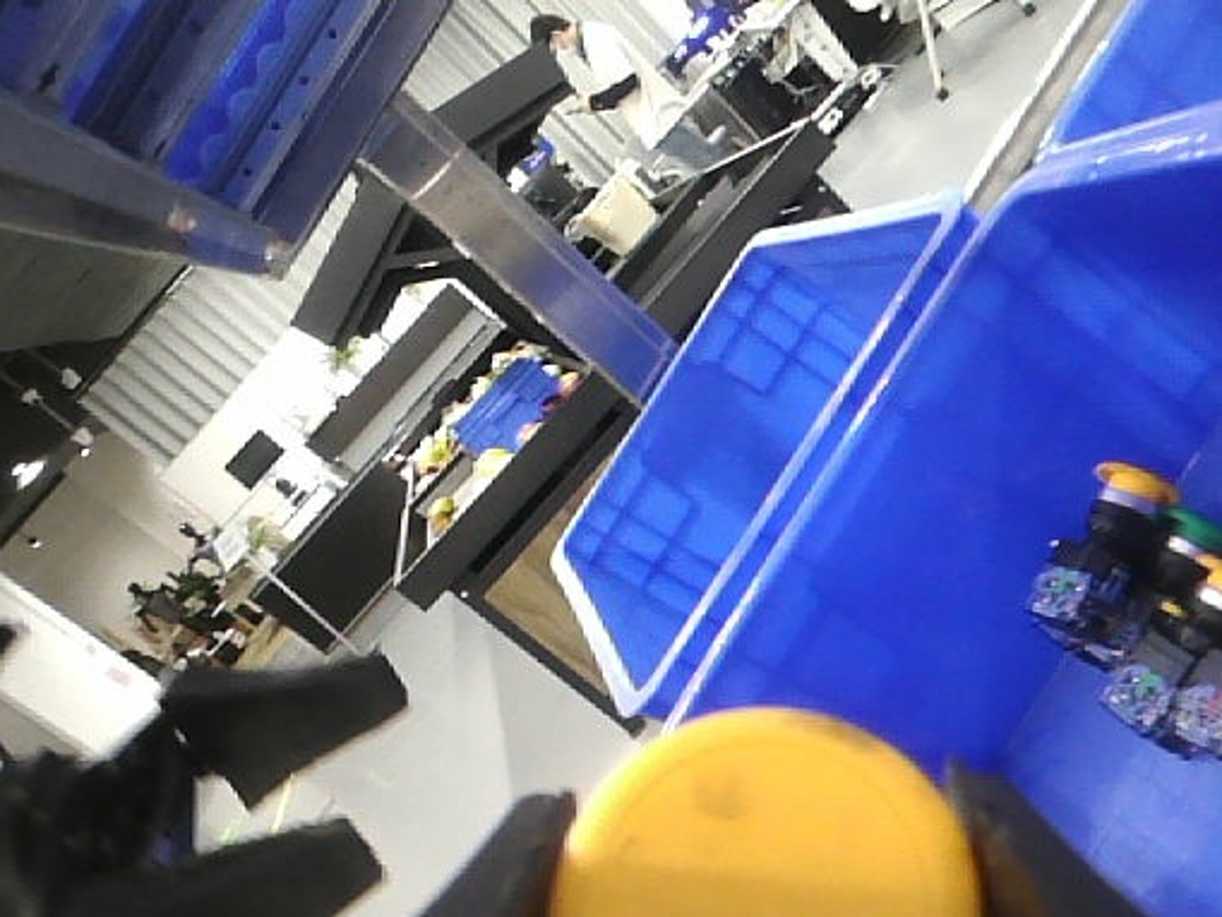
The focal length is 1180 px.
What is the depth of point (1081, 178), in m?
0.49
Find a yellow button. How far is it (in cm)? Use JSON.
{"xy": [764, 913], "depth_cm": 9.6}
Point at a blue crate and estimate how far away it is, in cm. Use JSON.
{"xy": [803, 330], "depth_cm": 100.1}
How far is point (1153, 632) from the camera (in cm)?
50.2
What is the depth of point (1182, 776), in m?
0.49
